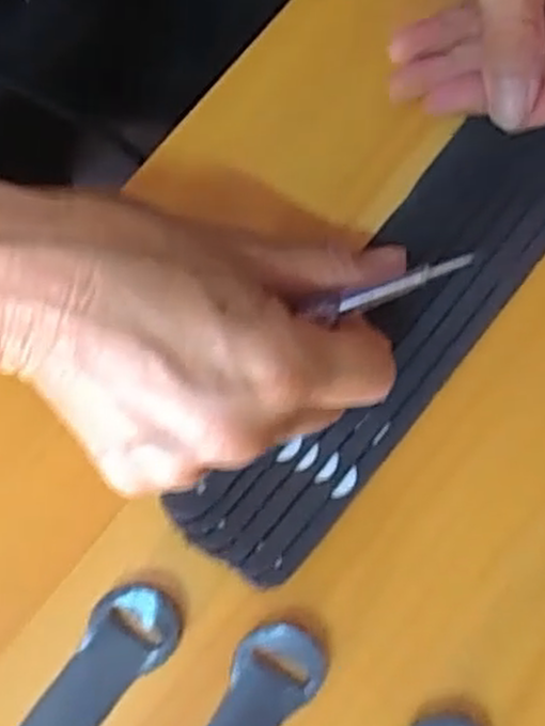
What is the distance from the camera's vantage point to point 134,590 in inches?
10.91

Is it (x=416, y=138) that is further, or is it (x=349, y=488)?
(x=416, y=138)

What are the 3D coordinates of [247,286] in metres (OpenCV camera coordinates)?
(-0.007, -0.021, 0.236)

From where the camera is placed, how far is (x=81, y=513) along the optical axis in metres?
0.284

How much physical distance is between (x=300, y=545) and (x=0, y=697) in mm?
105

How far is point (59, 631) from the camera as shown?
10.91 inches

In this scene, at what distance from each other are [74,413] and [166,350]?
3.9cm

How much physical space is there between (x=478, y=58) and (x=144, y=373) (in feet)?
0.555

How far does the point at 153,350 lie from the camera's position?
0.226 m

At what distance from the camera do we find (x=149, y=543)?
0.920 feet

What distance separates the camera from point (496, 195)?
29.5 cm

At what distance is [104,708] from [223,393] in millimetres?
116

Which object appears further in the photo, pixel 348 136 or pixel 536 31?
pixel 348 136

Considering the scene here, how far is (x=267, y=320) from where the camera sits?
0.754ft

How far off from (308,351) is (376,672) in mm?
108

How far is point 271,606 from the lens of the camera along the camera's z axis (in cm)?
27.2

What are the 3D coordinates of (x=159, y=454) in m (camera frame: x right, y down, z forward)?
(-0.031, 0.025, 0.237)

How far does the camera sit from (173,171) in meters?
0.312

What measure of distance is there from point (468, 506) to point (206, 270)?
121mm

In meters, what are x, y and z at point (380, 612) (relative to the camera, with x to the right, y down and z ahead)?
(0.035, 0.079, 0.274)

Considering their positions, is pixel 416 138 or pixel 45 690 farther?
pixel 416 138
